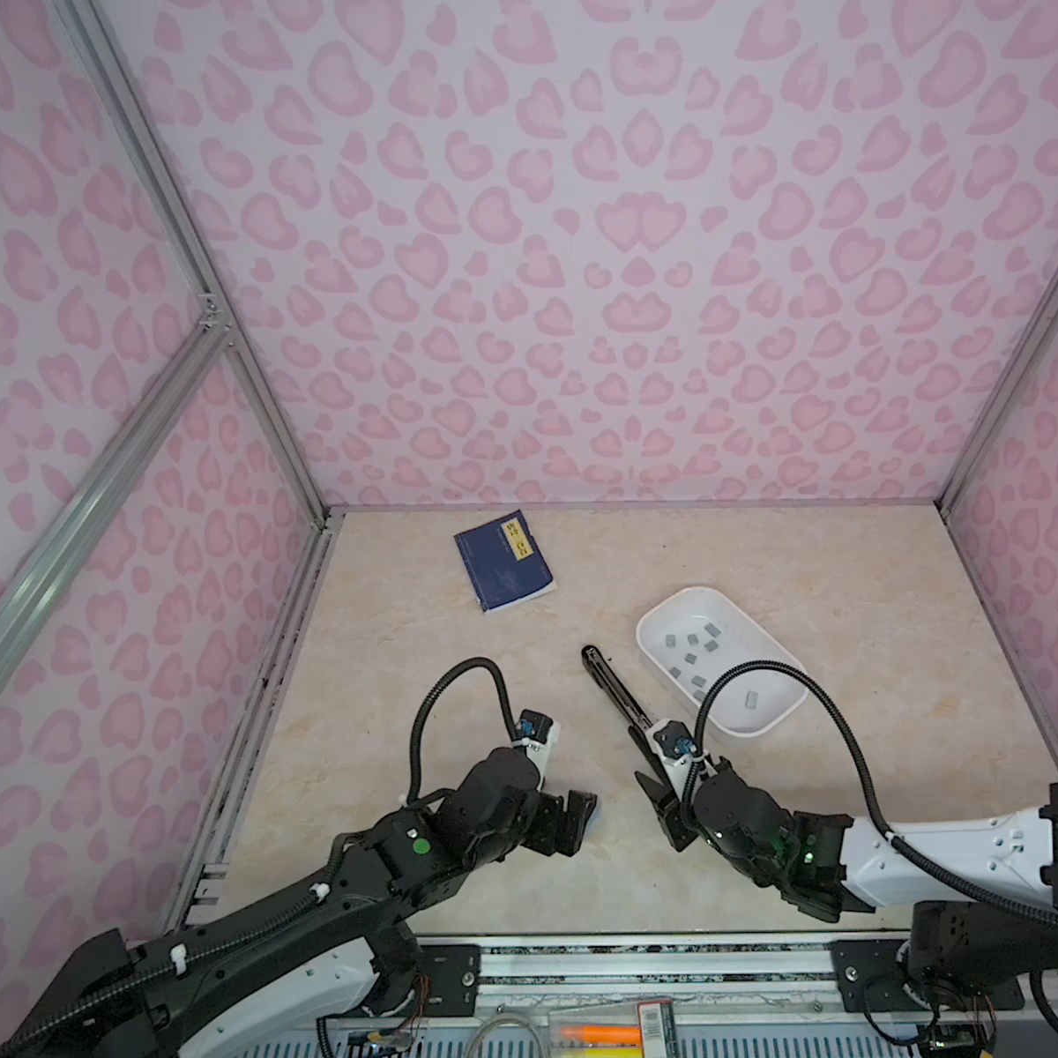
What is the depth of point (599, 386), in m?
1.075
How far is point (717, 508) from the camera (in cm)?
124.0
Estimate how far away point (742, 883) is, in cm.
81.5
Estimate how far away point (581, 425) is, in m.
1.136
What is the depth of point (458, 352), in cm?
103.0
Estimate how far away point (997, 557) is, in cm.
114.0
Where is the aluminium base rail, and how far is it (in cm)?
(808, 964), 76.5 cm
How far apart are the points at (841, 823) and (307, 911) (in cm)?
46.4
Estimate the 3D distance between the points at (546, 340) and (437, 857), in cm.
74.5
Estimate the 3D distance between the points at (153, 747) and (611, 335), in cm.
84.3
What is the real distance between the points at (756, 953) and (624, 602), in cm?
52.9
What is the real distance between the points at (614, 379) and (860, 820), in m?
0.739
